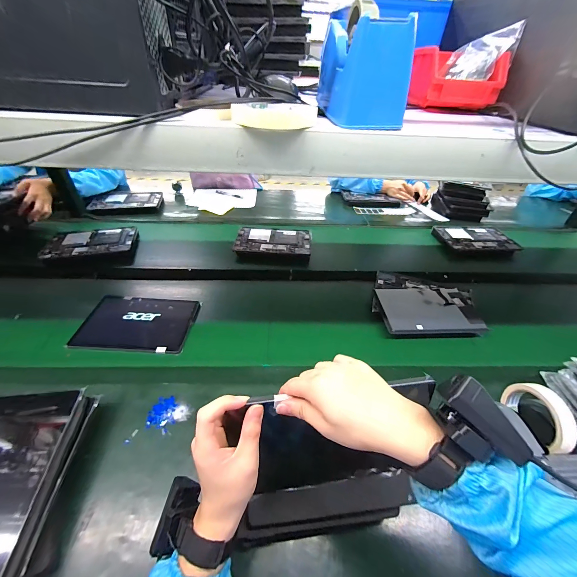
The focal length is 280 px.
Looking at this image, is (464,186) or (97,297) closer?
(97,297)

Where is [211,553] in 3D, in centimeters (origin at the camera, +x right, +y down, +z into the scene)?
(-7.5, 25.7, 26.8)

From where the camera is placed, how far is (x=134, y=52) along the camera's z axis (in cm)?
26.5

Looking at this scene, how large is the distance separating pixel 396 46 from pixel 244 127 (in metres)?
0.17

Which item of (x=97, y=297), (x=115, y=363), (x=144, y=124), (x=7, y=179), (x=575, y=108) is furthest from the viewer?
(x=7, y=179)

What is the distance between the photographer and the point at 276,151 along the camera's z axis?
31.0cm

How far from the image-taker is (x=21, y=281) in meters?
1.10

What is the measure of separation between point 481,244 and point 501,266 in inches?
6.68

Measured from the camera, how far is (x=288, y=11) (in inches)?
20.93

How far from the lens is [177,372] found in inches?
22.73

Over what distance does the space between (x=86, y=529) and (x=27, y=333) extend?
50.4 cm

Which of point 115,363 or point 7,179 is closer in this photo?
point 115,363

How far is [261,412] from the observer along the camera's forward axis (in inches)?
11.62

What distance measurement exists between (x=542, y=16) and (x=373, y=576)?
0.78 meters

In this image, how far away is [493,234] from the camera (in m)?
1.06

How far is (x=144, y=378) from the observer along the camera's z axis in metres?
0.55

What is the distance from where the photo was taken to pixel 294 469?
554 mm

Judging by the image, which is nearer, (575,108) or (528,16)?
(575,108)

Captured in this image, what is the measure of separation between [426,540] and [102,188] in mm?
1452

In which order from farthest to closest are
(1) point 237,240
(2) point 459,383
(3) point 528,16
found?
(1) point 237,240
(3) point 528,16
(2) point 459,383

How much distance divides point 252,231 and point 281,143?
693 mm

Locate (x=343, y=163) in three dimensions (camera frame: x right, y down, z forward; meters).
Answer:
(0.064, -0.146, 0.321)

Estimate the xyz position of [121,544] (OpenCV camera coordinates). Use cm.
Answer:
(-23.4, 36.0, 38.6)
